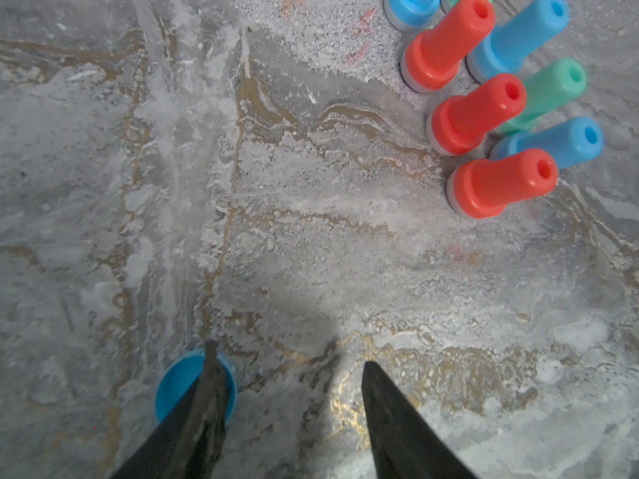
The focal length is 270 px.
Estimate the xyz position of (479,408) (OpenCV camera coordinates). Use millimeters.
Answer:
(70, 70, 130)

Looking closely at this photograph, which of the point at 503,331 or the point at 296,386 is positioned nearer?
the point at 296,386

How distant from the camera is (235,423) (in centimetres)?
9.6

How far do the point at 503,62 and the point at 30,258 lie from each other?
0.209 m

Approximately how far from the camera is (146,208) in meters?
0.092

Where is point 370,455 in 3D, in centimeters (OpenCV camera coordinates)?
(1.9, 7.9, 11.2)

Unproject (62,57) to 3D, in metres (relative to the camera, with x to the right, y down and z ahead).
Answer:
(-0.094, -0.062, 0.086)

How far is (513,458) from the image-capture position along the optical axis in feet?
0.437

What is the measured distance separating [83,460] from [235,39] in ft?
0.500

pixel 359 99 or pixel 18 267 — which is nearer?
pixel 18 267

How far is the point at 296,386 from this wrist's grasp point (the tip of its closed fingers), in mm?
9

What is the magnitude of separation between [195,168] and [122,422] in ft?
0.278

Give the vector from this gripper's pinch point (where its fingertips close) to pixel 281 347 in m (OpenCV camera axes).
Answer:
(-0.005, -0.007, 0.006)

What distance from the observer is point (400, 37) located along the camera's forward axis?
13.3 cm

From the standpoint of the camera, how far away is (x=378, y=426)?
3.55 inches

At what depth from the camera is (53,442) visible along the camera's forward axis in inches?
3.11

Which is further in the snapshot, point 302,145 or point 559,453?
point 559,453

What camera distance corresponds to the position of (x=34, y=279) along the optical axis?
0.261 feet

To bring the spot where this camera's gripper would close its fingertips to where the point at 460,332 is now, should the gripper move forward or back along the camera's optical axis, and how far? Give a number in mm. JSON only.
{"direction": "forward", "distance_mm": 33}

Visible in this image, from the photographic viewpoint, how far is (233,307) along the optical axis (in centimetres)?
9.9

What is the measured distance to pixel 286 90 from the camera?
113mm

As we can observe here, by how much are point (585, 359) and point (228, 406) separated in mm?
175

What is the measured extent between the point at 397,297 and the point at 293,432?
6.4cm

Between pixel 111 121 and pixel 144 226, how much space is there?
3.9 cm

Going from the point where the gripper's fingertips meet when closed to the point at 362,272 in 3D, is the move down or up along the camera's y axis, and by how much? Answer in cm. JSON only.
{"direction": "up", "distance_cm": 3.3}
